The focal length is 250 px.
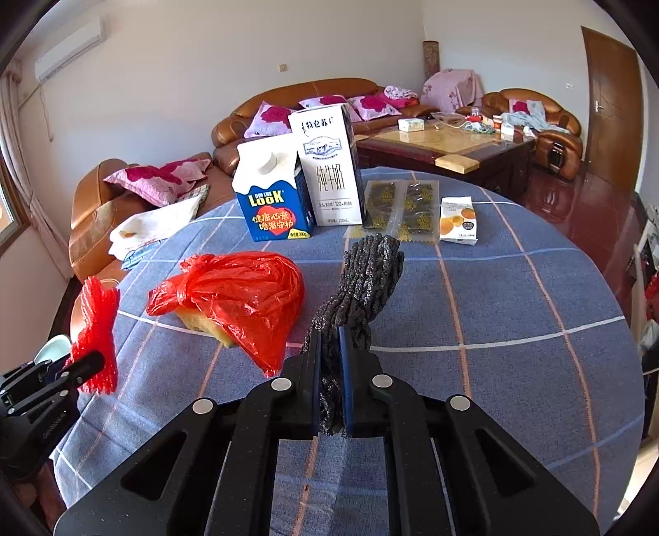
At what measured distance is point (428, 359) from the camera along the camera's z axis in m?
0.145

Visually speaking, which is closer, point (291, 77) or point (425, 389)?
point (425, 389)

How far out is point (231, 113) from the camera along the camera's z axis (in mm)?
2032

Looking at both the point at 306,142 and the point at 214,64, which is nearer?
the point at 306,142

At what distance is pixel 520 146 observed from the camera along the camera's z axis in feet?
3.495

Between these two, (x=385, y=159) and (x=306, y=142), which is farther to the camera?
(x=385, y=159)

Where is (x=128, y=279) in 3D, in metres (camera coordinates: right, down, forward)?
(-0.267, 0.012, 0.268)

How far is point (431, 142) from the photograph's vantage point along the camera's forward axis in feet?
3.467

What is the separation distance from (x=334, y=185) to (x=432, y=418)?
22.9cm

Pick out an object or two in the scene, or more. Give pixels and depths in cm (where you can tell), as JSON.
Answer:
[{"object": "dark grey foam net", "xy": [363, 285]}, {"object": "crumpled red plastic bag", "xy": [235, 296], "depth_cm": 15.6}, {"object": "wooden coffee table", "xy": [449, 144], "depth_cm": 101.7}, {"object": "taller white milk carton", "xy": [327, 164], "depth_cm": 23.6}]

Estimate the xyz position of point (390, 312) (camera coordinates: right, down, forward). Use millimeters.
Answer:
(47, 31, 180)

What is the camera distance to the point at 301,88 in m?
2.061

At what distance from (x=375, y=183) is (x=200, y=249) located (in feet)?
0.794

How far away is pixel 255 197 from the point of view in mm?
250

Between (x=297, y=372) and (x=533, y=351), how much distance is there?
0.157 metres

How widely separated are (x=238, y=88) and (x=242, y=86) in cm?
4.6

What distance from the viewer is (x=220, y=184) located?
4.088ft

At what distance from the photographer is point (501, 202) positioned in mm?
246
